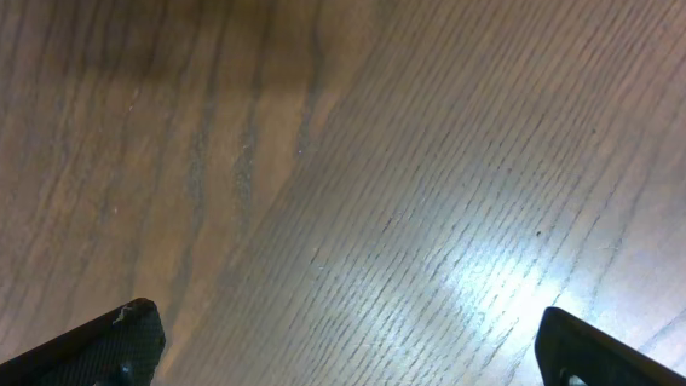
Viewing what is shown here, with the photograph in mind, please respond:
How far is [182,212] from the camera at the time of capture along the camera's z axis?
18.5 cm

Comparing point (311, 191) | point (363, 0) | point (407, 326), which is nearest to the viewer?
point (363, 0)

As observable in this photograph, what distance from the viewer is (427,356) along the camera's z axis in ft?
0.689

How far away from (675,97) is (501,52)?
0.283ft

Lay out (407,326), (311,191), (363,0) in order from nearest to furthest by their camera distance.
(363,0), (311,191), (407,326)

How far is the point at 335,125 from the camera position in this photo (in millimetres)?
177

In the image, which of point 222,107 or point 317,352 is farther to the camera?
point 317,352

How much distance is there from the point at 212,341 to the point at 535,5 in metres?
0.221

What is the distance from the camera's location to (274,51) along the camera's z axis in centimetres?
16.8

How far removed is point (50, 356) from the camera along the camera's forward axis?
68 millimetres

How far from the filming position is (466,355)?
0.692ft

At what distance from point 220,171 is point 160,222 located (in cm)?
3.9

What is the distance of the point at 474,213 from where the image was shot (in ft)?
0.624

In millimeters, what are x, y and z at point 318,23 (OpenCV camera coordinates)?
(-10, -72, 166)

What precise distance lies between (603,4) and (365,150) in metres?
0.120

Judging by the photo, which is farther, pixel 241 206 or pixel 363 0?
pixel 241 206

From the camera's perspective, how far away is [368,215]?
18.9 centimetres

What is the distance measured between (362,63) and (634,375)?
0.471ft

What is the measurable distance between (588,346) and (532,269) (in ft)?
0.444

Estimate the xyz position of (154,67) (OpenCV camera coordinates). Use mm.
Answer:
(-81, -54, 168)

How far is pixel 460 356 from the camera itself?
8.30 inches

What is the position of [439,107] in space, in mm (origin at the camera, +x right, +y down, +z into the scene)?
(44, -39, 177)
